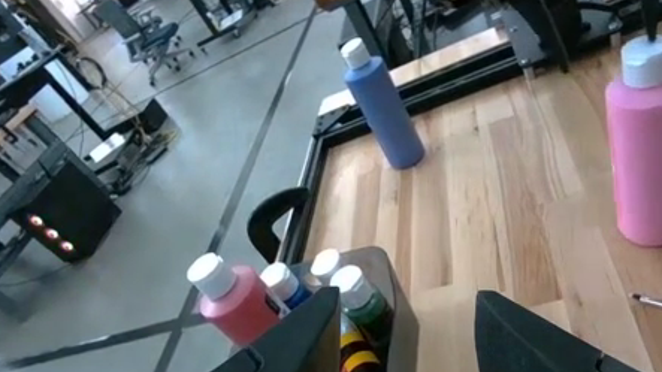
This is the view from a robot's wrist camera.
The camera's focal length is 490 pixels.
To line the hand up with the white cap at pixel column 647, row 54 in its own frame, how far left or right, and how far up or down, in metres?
right 0.160 metres, up 0.059 metres

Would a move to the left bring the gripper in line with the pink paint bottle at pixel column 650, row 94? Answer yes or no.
no

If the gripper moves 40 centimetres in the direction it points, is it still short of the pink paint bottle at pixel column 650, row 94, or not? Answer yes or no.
no

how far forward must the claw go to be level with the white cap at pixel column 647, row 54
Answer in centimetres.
21.6 centimetres

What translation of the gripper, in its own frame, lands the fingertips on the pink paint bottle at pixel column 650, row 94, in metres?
right 0.170 metres, up 0.035 metres, forward 0.221 metres

